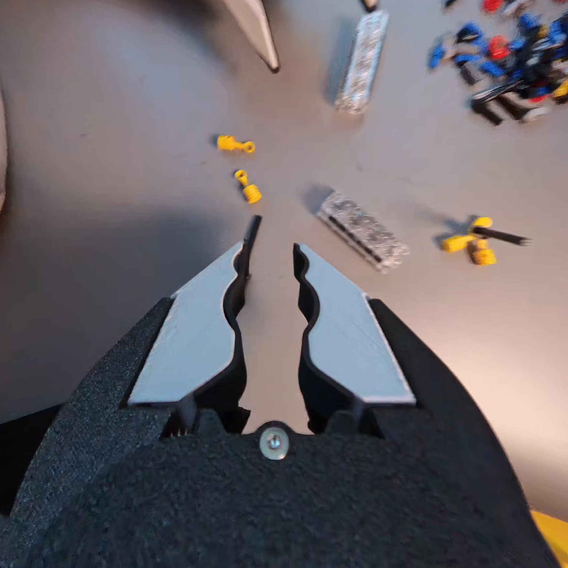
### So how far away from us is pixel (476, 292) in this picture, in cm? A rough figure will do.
approx. 19 cm

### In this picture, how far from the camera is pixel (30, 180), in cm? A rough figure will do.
approx. 20 cm

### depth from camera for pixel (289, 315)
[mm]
approx. 194 mm

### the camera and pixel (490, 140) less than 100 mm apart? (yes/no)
no

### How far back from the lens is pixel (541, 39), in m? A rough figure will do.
approx. 0.19 m

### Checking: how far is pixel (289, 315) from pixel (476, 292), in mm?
approx. 133 mm

